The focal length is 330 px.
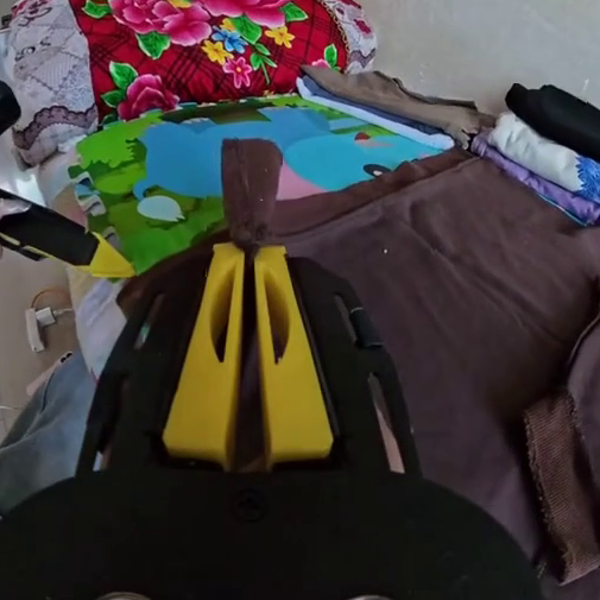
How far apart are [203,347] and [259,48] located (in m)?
1.066

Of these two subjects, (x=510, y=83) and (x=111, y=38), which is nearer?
(x=111, y=38)

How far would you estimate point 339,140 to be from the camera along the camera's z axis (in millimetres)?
706

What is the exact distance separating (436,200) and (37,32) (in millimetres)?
1130

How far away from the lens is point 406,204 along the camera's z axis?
524 millimetres

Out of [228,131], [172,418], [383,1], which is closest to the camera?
[172,418]

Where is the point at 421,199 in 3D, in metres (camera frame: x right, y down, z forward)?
(0.213, -0.167, 0.543)

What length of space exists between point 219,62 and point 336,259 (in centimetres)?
72.4

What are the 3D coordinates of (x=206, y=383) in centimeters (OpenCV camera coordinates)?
(-2.1, 1.9, 7.3)

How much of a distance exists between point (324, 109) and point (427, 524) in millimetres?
997

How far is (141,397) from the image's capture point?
67 mm

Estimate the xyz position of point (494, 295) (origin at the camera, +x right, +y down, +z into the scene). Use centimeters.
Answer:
(25.6, 0.0, 40.3)

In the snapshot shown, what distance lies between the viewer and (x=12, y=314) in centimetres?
111.7

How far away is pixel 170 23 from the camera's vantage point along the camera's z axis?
690 millimetres

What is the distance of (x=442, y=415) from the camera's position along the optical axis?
0.289m

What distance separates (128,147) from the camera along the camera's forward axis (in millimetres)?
577

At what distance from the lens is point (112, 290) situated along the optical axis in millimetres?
368

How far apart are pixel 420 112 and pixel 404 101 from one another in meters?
0.113

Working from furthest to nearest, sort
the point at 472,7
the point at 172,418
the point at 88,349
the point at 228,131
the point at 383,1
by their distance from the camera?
the point at 383,1 → the point at 472,7 → the point at 228,131 → the point at 88,349 → the point at 172,418

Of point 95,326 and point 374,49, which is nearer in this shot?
point 95,326

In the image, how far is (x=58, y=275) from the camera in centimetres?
128.2

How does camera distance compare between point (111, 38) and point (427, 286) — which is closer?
point (427, 286)

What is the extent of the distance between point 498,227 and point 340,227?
293mm
